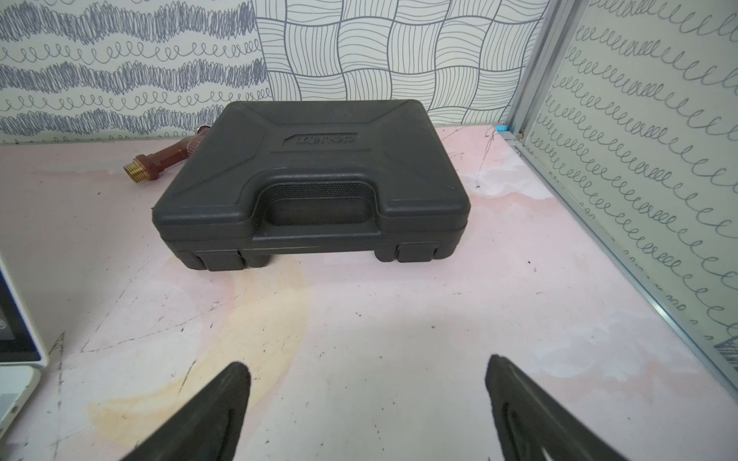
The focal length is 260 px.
side-to-side offset of the black toolbox at x=312, y=172 from fingertips
A: right: 4.5 cm B: left: 4.5 cm
B
What is the remaining forward travel for the fingers to reach the black toolbox at x=312, y=172?
A: 9.5 cm B: 14.3 cm
B
wrist camera: gripper needs up or down to point at the black toolbox at x=312, y=172?
A: up B: down
A
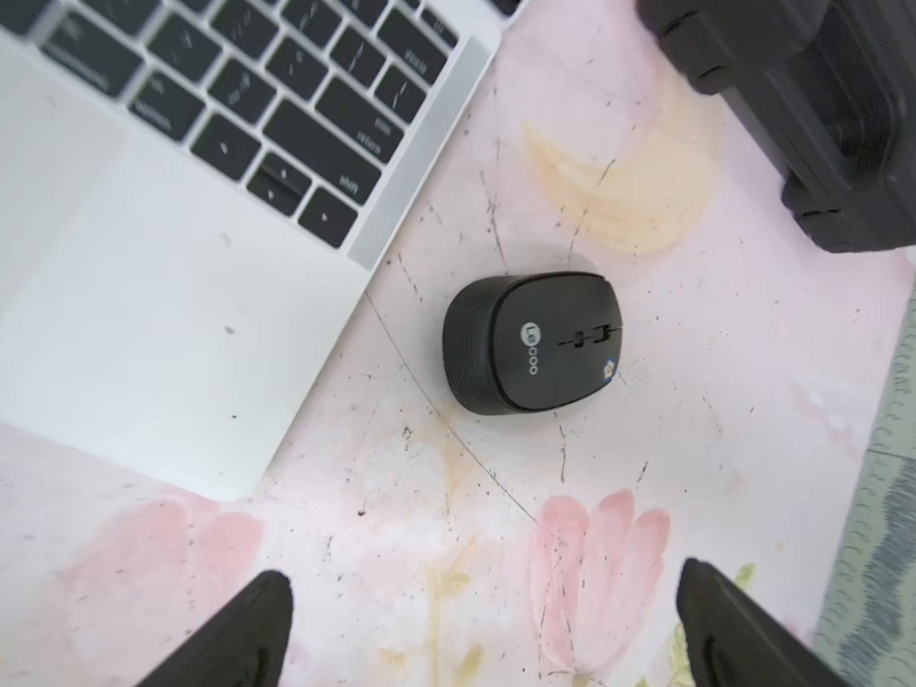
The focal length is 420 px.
side-to-side offset of the black mouse at x=532, y=341 from fingertips
A: right: 2.0 cm B: left: 2.0 cm
A
What is the remaining forward travel for the fingers to reach the black mouse at x=532, y=341?
A: 10.2 cm B: 5.2 cm
A
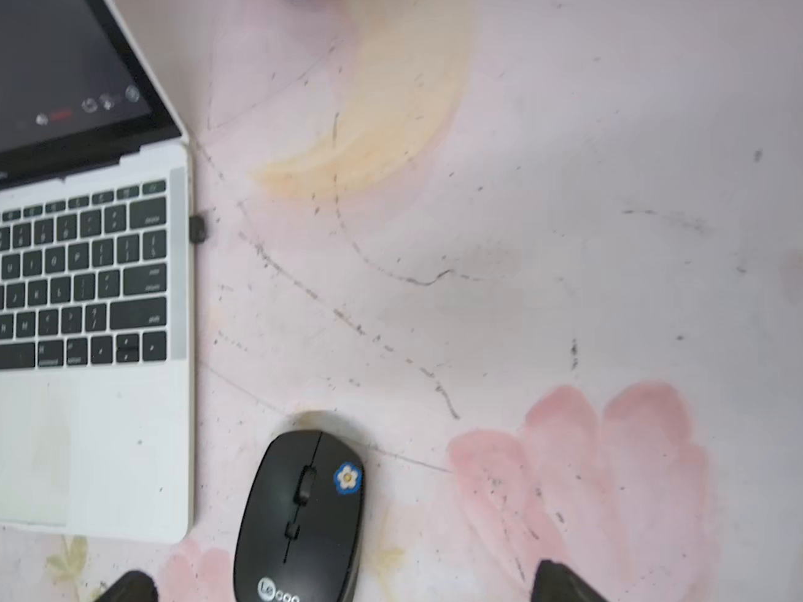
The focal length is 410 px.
side-to-side offset of the black mouse at x=299, y=539 from fingertips
A: left: 2.0 cm B: right: 2.0 cm
A
What is the remaining forward travel for the fingers to reach the wireless mouse receiver at x=197, y=227?
A: 17.7 cm B: 34.9 cm
A
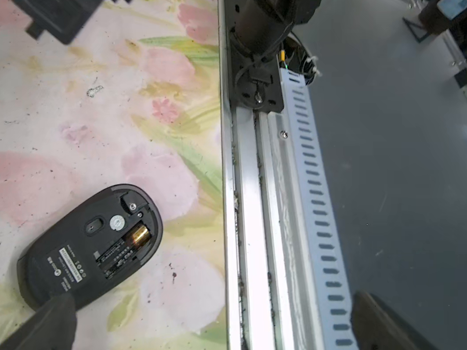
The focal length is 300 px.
side-to-side offset of the battery at x=136, y=239 from fingertips
A: right: 5.7 cm B: left: 5.7 cm
B
What is the remaining forward travel for the fingers to reach the battery at x=136, y=239?
A: 7.0 cm B: 10.4 cm
B
